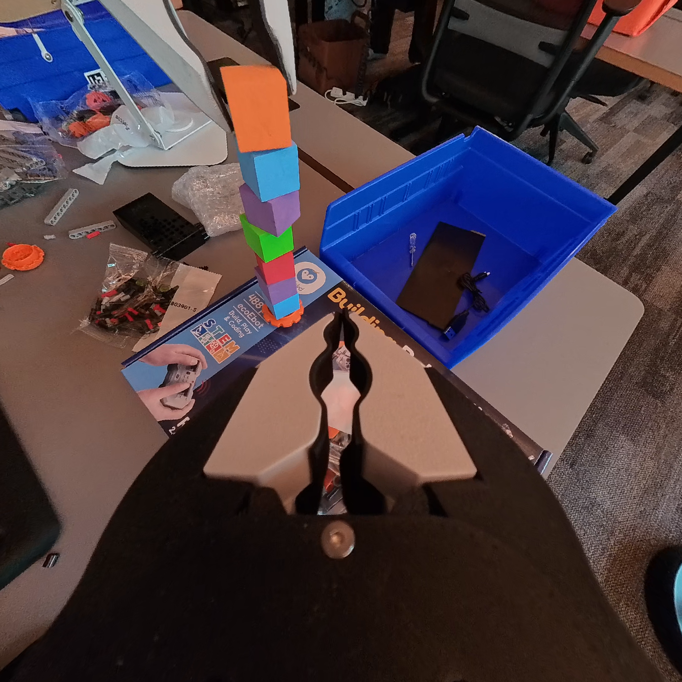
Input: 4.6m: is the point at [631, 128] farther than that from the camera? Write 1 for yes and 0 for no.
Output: 0
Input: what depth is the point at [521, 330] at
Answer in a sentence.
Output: I'd estimate 0.376m.
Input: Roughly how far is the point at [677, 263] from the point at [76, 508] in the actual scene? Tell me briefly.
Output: Estimated: 2.442m.
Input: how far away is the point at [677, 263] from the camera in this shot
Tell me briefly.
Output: Roughly 1.514m from the viewpoint.
